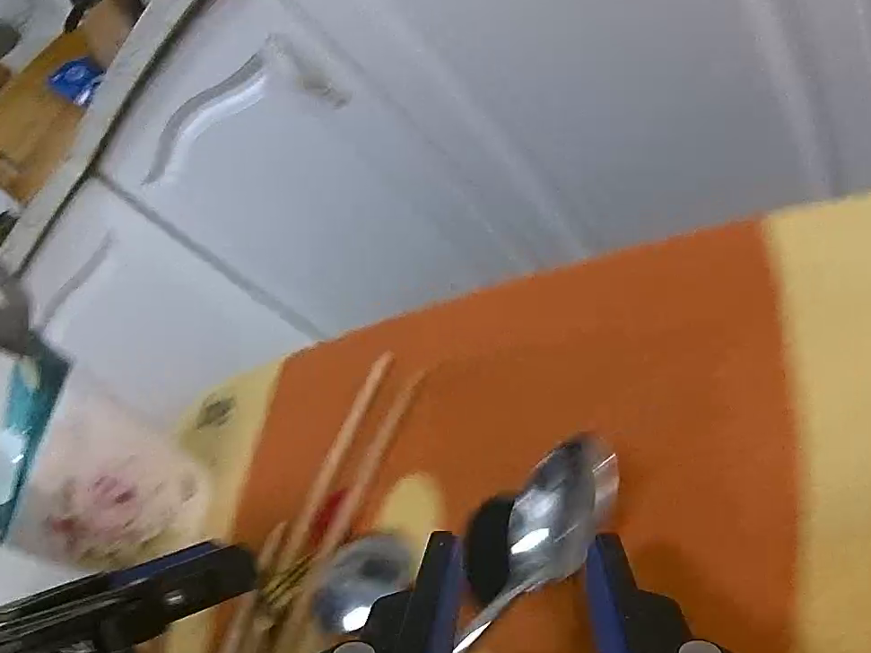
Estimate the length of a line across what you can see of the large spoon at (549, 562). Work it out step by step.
True size ≈ 2.0 cm
Endpoints: (508, 542), (573, 574)
Size in pixels = √((573 - 508)² + (574 - 542)²) = 72 px
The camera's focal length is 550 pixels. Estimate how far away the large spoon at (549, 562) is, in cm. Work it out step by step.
Distance = focal length × true size / size in pixels = 550 × 2.0 / 72 = 15.3 cm
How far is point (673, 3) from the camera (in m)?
0.335
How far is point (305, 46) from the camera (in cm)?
41.3
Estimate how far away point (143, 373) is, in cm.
65.7
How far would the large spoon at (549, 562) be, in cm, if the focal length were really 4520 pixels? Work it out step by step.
Distance = focal length × true size / size in pixels = 4520 × 2.0 / 72 = 125.6 cm
